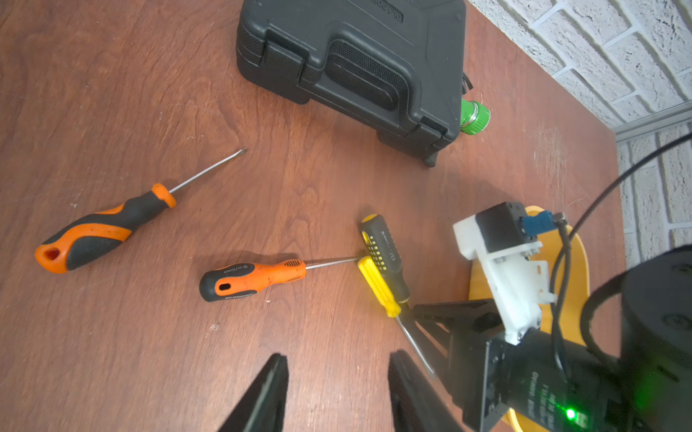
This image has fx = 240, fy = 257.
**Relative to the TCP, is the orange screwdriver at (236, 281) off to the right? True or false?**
False.

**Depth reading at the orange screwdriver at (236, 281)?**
About 18.9 cm.

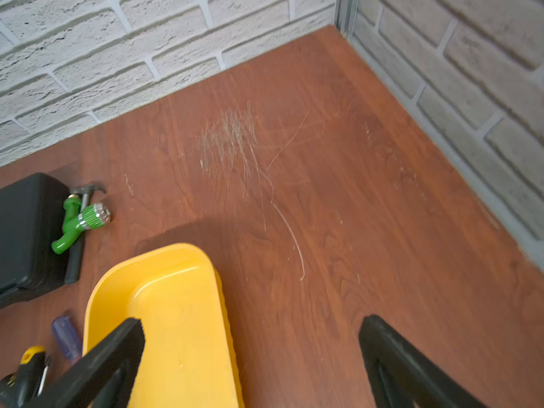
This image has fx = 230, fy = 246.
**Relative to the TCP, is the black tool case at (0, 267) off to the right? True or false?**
False.

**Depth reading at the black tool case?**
About 33.5 cm.

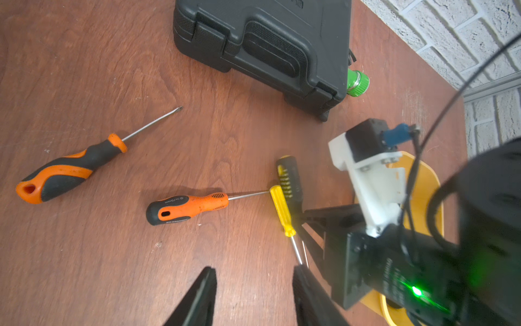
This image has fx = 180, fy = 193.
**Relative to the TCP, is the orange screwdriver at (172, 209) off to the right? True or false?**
False.

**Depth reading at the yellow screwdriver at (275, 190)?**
About 24.8 cm.

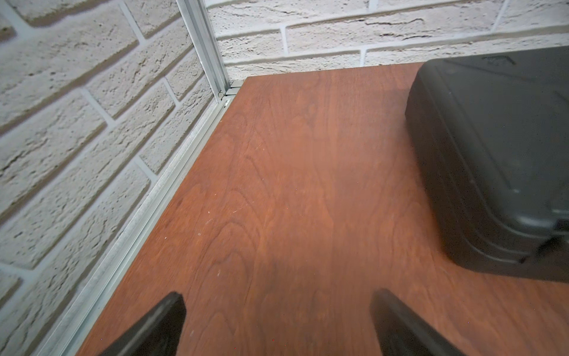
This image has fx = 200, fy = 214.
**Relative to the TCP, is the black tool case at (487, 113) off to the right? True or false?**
True.

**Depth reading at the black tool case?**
About 14.2 cm.

